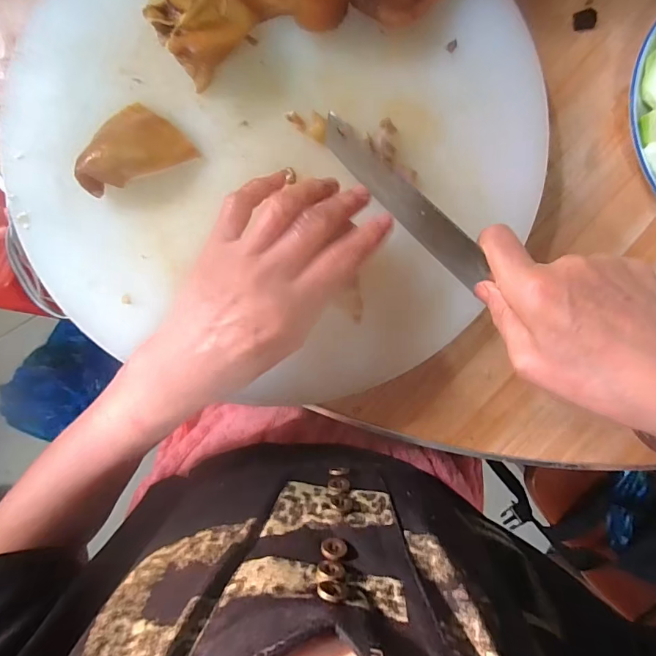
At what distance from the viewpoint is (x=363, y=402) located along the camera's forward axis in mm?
352

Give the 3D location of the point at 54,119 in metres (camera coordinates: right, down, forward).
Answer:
(-0.208, -0.160, 0.309)

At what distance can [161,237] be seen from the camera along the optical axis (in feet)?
1.042

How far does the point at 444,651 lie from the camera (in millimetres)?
203

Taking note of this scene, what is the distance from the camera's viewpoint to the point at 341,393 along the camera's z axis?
320 mm

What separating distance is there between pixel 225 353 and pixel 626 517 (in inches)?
27.14

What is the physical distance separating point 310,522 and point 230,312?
135 mm

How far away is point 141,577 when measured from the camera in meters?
0.240

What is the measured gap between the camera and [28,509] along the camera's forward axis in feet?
0.953

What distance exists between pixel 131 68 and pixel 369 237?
9.52 inches

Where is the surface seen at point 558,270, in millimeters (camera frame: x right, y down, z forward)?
(118, -30, 208)

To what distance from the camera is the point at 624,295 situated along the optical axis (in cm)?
20.3

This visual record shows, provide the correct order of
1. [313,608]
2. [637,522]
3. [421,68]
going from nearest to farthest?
1. [313,608]
2. [421,68]
3. [637,522]

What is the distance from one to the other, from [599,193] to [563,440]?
21.2 centimetres

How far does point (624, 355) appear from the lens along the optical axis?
18.9cm

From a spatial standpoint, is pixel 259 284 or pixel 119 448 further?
pixel 119 448

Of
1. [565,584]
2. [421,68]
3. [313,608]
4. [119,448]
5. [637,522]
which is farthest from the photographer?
[637,522]

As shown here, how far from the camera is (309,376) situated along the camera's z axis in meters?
0.315

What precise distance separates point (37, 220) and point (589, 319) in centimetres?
37.8

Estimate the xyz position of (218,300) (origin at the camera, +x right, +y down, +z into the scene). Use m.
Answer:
(-0.062, -0.016, 0.238)

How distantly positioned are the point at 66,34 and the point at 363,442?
409 millimetres

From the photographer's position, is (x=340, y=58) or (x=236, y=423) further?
(x=236, y=423)

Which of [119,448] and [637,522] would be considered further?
[637,522]
